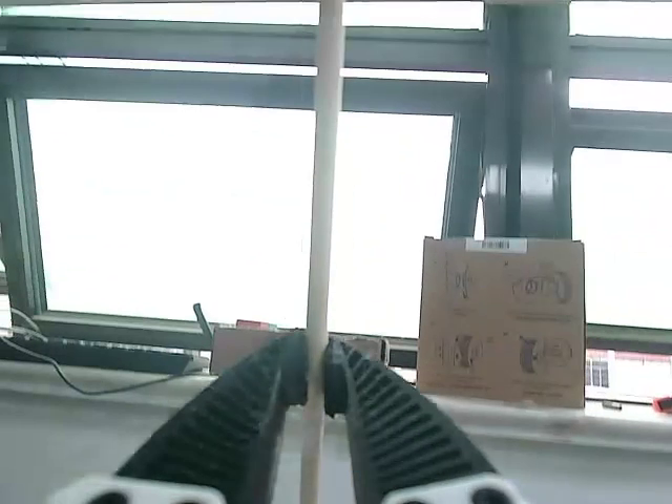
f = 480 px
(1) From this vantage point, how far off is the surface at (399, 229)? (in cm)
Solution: Maybe 75.7cm.
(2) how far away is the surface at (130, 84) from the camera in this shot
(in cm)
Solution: Maybe 79.0cm.
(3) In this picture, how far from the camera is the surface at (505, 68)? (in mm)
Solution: 671mm or so.
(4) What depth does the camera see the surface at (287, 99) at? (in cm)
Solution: Depth: 75.5cm.
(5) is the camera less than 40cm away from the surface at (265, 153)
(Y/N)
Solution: N.
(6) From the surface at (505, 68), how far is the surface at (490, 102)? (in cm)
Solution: ~5.2cm
